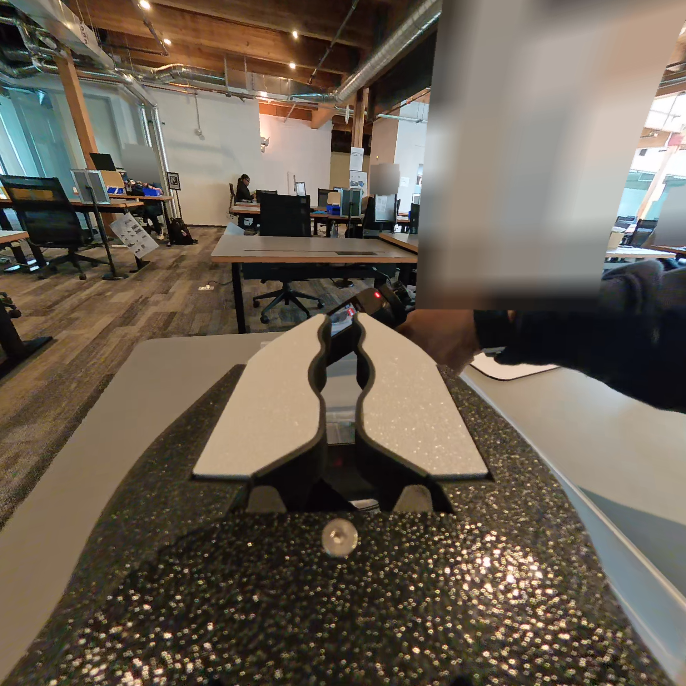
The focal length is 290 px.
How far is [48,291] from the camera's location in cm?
283.2

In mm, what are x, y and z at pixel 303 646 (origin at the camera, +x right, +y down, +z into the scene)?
(-5, 40, 38)

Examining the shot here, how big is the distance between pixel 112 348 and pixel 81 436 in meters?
2.090

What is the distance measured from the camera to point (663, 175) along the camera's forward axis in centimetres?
479.7

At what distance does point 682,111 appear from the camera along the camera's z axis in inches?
180.13

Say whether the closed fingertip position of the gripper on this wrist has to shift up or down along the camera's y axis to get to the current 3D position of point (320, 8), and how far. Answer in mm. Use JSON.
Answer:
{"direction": "up", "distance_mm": 4704}

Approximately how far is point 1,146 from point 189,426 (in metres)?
7.793

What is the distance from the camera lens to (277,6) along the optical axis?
13.017 feet

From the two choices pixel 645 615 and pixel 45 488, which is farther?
pixel 45 488

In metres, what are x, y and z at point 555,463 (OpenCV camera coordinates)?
(0.245, 0.139, 0.333)

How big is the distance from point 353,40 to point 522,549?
6.270 metres

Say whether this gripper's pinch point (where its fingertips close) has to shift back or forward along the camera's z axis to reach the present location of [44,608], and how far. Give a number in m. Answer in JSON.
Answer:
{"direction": "forward", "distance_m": 0.051}

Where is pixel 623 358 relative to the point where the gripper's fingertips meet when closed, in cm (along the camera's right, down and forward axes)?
(21.0, 2.3, 7.2)

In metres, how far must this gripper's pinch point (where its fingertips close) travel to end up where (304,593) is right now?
0.111

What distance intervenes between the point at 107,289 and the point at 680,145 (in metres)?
8.515

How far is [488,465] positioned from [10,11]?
23.534 feet

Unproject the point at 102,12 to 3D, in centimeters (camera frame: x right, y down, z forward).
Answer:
(-354.3, -487.6, 424.4)

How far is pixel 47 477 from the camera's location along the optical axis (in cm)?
27.7

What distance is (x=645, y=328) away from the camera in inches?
8.05

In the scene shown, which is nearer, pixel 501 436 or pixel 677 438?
pixel 501 436

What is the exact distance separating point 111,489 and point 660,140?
802.0cm

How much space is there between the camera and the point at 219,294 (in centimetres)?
305.8

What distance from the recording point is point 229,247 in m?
1.683

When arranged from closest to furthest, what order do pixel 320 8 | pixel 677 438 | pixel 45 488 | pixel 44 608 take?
pixel 44 608
pixel 45 488
pixel 677 438
pixel 320 8

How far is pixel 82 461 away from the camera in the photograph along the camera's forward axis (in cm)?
29.5

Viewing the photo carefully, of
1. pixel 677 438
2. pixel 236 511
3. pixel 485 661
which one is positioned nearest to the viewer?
pixel 485 661
